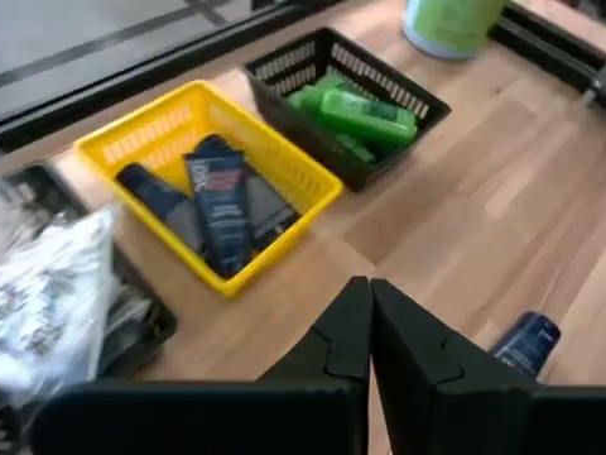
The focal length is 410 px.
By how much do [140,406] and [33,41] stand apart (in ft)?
7.133

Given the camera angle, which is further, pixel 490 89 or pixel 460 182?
pixel 490 89

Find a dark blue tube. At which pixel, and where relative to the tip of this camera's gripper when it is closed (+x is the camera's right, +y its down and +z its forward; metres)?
[523,341], offset (0.135, 0.059, 0.162)

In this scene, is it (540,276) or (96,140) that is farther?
(540,276)

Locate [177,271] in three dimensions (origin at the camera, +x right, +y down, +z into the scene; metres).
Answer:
(-0.091, 0.032, 0.303)

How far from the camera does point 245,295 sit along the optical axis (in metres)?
0.298

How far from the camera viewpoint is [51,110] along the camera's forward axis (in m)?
0.353

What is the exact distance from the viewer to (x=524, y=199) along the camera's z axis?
373 millimetres

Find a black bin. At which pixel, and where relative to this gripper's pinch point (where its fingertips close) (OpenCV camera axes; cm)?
(299,57), offset (-1.9, -18.4, 28.9)

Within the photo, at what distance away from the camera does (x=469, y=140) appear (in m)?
0.410

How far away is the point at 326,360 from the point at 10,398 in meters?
0.214

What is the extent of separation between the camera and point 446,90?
45.0 cm

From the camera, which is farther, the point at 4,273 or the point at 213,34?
the point at 213,34

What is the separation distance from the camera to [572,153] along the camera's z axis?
414 mm

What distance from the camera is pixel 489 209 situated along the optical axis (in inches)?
14.28

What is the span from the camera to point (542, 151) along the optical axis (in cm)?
41.2

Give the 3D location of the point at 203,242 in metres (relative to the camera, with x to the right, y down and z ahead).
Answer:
(-0.070, 0.010, 0.296)

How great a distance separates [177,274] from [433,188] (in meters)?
0.232

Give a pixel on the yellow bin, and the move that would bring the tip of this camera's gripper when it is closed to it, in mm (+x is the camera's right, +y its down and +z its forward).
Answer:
[111,139], offset (-153, -82, 192)

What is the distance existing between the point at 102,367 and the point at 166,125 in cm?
18.5
